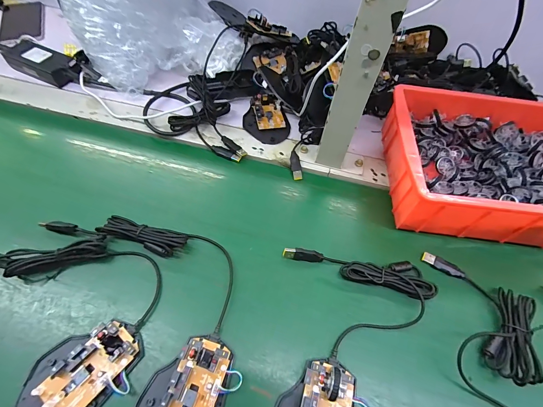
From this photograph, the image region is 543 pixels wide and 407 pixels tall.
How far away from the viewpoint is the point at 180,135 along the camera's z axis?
1.407 ft

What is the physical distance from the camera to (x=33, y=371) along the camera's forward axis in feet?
0.852

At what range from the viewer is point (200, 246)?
0.340 metres

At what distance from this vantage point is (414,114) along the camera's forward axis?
0.418m

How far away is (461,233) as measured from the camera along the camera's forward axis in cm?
35.2

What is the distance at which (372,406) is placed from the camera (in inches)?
10.32

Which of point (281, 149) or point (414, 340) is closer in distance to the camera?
point (414, 340)

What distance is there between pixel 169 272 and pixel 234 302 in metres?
0.083

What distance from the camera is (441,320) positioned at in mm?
311

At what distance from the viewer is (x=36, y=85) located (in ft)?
1.653

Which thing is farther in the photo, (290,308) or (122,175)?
(122,175)

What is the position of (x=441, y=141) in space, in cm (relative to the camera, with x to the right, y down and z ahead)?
(26.2, -9.6, 43.1)

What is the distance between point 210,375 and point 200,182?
23.3 centimetres

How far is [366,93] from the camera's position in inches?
12.04

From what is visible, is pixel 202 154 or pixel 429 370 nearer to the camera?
pixel 429 370

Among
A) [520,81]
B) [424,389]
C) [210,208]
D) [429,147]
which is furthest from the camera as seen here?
[520,81]

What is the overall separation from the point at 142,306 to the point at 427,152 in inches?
16.84

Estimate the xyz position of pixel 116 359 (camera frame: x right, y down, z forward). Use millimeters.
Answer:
(-145, 146, 261)

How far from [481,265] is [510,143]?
19.4 cm

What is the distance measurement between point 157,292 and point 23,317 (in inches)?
5.22

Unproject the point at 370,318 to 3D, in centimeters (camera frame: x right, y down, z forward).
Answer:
(10.9, 12.8, 31.0)

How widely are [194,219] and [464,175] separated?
1.252ft

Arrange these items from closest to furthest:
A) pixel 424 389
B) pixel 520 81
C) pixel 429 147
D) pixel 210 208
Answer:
pixel 424 389, pixel 210 208, pixel 429 147, pixel 520 81
